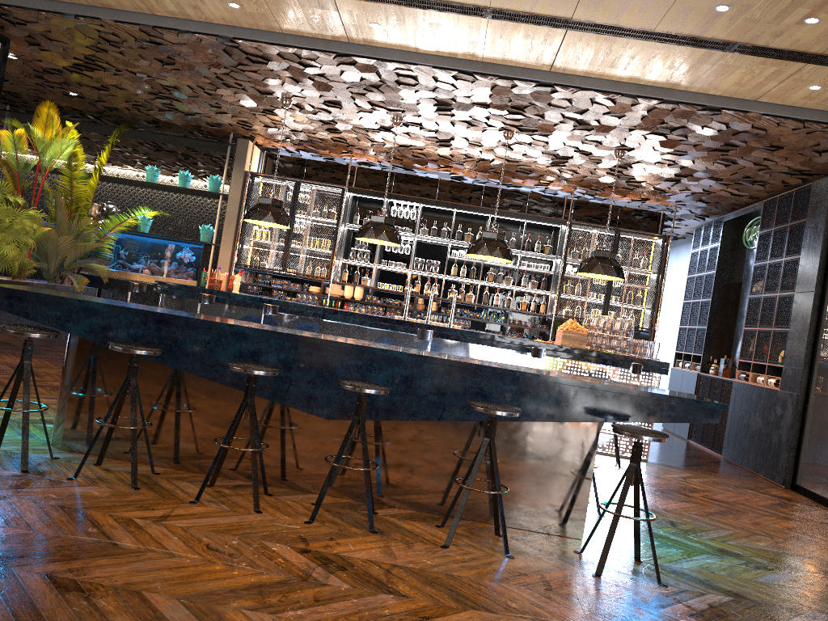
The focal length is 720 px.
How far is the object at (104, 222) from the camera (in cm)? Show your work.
Endpoints: (93, 224), (118, 220)
True size ≈ 41.9 cm
Size in the image = √((118 - 93)² + (224 - 220)²) = 25 px
Depth = focal length · true size / size in the image = 720 · 41.9 / 25 = 1206.7 cm
